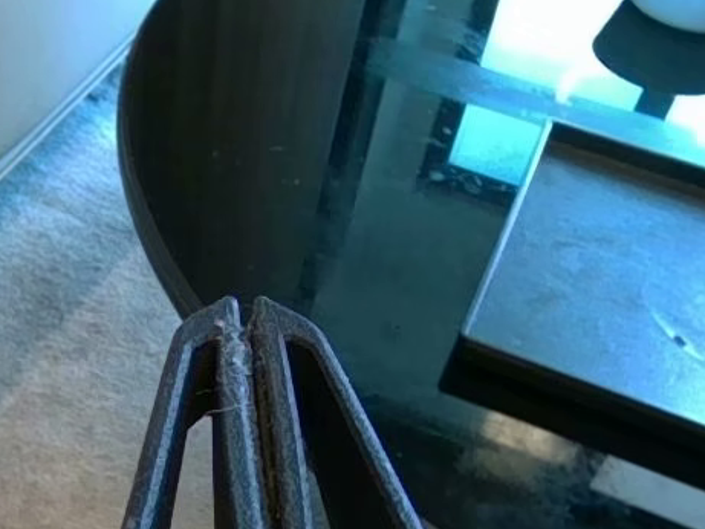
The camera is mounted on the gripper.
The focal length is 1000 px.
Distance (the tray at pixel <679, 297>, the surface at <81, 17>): 836 mm.
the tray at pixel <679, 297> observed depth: 618 mm.
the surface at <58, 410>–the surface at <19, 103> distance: 354 mm.
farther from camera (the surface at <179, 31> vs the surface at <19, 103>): The surface at <19, 103>.
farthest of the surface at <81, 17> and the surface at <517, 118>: The surface at <81, 17>.
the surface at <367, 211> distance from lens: 637 mm.
